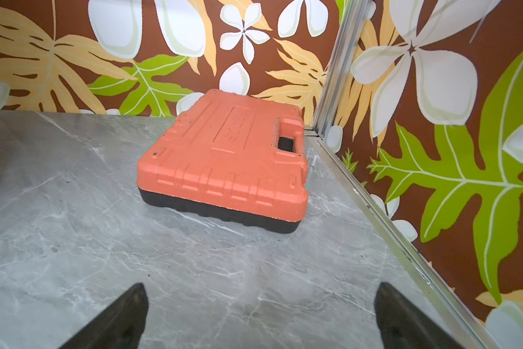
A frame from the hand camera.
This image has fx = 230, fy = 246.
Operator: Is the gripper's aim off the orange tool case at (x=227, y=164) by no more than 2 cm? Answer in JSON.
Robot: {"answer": false}
